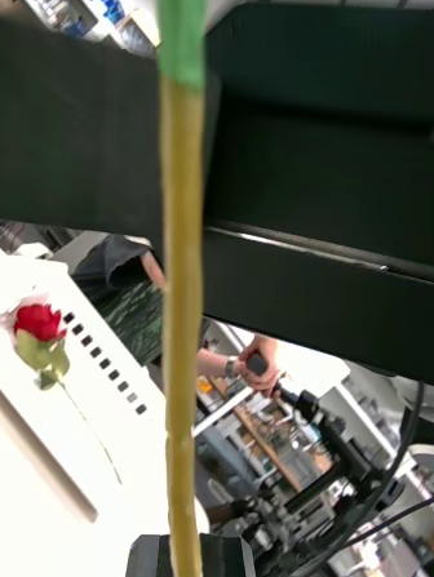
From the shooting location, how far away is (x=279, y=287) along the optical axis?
0.336ft

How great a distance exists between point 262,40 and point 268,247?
4.0 cm

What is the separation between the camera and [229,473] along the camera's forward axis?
4.584 meters

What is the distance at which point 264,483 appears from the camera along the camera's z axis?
4.936 meters

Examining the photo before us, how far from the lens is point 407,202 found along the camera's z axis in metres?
0.090

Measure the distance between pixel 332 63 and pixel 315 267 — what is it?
0.037 meters

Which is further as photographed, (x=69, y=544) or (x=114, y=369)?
(x=114, y=369)

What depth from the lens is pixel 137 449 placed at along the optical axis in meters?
0.838

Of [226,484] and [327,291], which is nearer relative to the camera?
[327,291]

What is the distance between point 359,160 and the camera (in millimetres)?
93

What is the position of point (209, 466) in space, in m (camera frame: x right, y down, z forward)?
(-0.064, 1.565, 4.413)

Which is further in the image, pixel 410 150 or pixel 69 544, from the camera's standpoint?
pixel 69 544

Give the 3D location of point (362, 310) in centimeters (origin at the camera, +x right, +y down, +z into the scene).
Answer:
(2.7, 0.4, 9.7)

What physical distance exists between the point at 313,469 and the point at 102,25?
17.294 feet

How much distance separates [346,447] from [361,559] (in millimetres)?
1991

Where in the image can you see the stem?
(181, 273)

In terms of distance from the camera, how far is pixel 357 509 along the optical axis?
108.8 cm

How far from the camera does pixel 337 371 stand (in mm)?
3176
